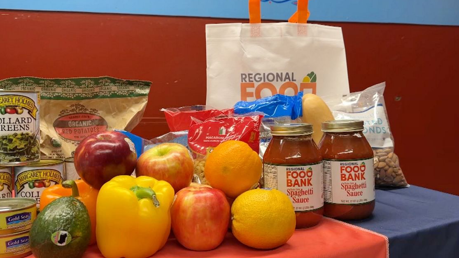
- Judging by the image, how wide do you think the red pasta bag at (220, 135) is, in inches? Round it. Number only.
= 5
